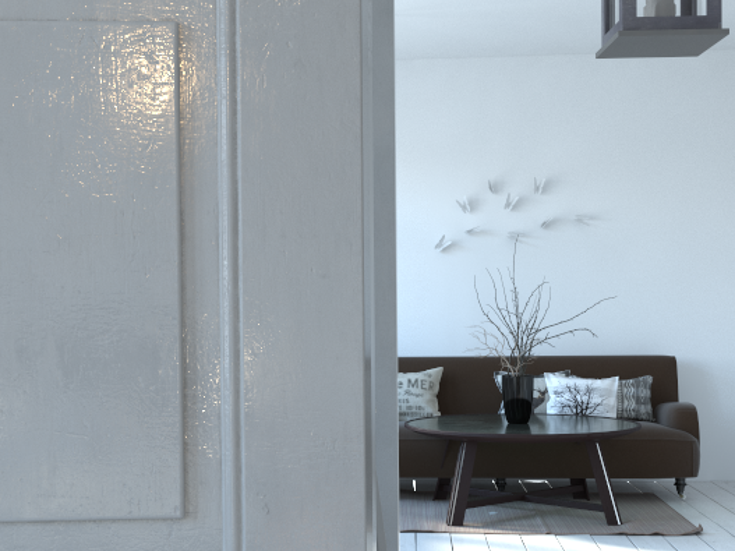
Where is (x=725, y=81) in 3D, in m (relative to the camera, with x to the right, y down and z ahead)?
(2.32, -1.25, 8.29)

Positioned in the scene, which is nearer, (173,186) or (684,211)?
(173,186)

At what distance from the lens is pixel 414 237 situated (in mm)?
8326

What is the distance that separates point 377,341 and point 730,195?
4700 mm

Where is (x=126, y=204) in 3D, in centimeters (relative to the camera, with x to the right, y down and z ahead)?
(-24, -7, 121)

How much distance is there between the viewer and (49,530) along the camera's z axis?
3.93 ft

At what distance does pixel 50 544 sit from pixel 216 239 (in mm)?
346

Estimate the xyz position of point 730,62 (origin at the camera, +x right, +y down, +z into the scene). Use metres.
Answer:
(2.34, -1.38, 8.29)

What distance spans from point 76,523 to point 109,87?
1.42 feet

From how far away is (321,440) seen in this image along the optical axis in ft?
4.02

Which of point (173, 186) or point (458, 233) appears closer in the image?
point (173, 186)

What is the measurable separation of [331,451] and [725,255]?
292 inches

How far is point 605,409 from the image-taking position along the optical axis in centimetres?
765

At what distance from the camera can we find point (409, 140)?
27.4 feet

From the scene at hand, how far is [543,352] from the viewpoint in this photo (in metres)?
8.27

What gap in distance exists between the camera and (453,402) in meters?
7.99

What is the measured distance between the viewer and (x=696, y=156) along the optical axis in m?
8.27

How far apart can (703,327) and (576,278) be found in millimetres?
877

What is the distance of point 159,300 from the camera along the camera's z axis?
121 cm

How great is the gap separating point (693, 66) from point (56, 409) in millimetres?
7645

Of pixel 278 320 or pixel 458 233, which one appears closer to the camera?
pixel 278 320
